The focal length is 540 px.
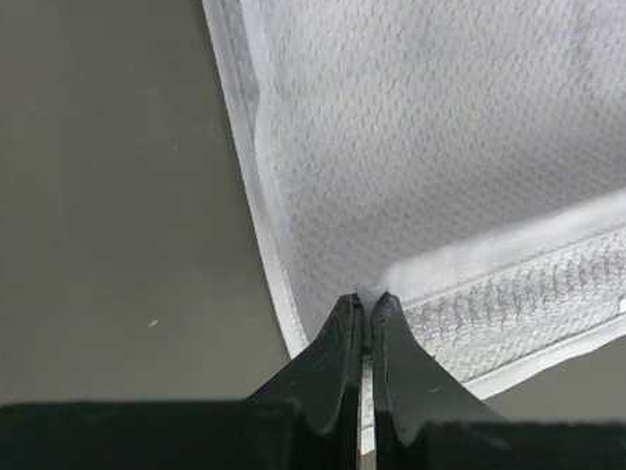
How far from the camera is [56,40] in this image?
0.173m

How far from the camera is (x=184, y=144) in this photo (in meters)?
0.190

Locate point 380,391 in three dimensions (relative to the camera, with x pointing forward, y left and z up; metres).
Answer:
(0.084, -0.011, -0.024)

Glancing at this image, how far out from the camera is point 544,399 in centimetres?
26.2

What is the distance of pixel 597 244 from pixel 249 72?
132 millimetres

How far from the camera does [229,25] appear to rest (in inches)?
7.08

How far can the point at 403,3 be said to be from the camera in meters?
0.191

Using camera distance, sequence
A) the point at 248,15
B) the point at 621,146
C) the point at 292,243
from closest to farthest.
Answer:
the point at 248,15 < the point at 292,243 < the point at 621,146

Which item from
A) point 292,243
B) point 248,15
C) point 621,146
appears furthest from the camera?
point 621,146

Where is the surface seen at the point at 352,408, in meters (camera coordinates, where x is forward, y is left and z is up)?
(0.075, -0.006, -0.024)

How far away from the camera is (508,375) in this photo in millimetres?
249

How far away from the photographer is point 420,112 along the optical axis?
0.203 metres

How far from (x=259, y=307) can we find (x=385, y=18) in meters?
0.116

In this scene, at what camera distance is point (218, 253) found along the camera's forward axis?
0.663 feet

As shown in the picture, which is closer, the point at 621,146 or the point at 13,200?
the point at 13,200

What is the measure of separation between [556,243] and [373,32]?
97mm

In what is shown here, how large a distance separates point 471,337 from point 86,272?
0.433ft

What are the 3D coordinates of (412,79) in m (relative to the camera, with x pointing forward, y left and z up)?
(0.199, -0.037, 0.058)

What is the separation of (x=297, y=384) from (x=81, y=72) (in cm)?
13.7

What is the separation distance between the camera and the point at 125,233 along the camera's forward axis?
0.192m

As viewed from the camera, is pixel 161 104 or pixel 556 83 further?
pixel 556 83

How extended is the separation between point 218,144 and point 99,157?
3.8 cm
